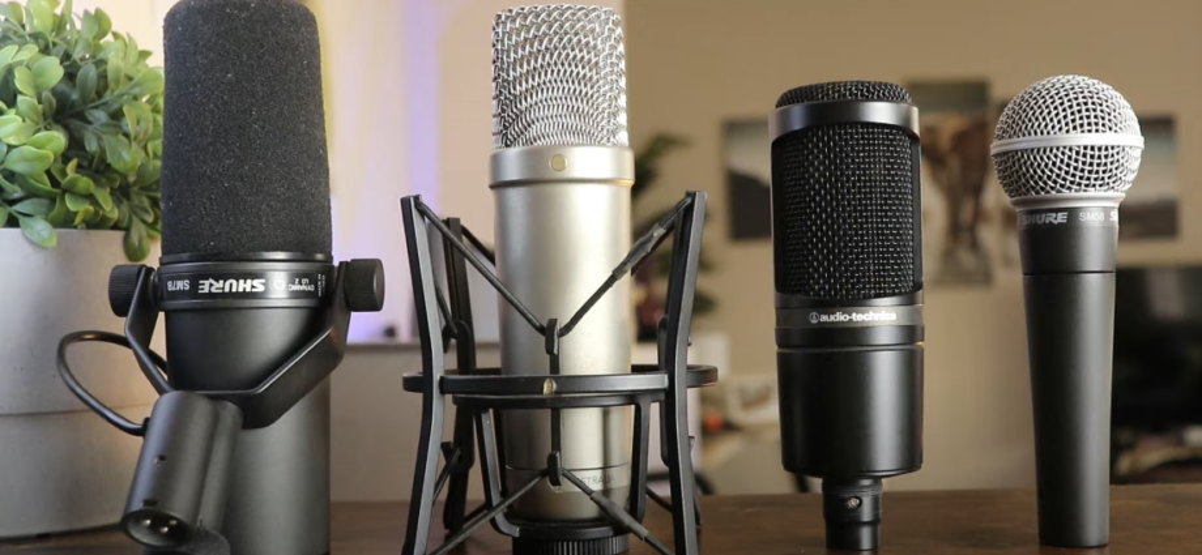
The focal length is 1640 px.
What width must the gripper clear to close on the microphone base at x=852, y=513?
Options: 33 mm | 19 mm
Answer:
19 mm
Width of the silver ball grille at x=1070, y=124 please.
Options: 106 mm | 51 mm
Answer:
51 mm
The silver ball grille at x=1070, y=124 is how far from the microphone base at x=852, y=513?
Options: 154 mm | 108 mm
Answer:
154 mm
